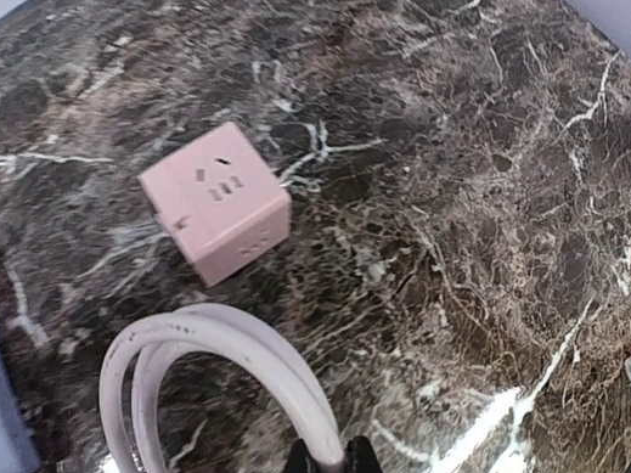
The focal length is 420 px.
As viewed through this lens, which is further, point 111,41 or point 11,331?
point 111,41

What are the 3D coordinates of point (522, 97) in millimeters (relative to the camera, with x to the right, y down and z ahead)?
(179, -121, 319)

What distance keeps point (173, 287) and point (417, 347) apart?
153 mm

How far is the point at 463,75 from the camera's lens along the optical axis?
0.32 metres

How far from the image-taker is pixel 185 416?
218mm

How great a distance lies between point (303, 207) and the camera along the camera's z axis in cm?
26.8

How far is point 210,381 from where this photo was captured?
22.7 cm

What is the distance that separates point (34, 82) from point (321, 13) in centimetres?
26.4

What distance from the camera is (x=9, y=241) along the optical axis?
0.24 m

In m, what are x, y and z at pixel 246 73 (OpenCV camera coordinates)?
(-0.054, -0.126, 0.304)

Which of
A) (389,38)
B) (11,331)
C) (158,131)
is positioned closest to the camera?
(11,331)

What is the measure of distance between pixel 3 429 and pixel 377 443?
0.706 feet

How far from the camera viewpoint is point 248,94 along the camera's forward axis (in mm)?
297

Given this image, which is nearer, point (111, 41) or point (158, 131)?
point (158, 131)

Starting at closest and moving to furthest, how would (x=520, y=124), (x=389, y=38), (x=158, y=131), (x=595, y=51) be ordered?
(x=158, y=131) < (x=520, y=124) < (x=389, y=38) < (x=595, y=51)

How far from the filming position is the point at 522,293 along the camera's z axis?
0.846 feet

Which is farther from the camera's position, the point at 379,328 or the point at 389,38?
the point at 389,38

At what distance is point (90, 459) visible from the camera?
203 millimetres

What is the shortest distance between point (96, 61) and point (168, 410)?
283 mm

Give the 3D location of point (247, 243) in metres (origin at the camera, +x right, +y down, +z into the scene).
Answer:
(-0.036, 0.004, 0.220)

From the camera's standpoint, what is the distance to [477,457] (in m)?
0.22

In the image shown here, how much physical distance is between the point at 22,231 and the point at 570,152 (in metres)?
0.43

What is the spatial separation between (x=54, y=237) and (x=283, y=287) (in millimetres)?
163
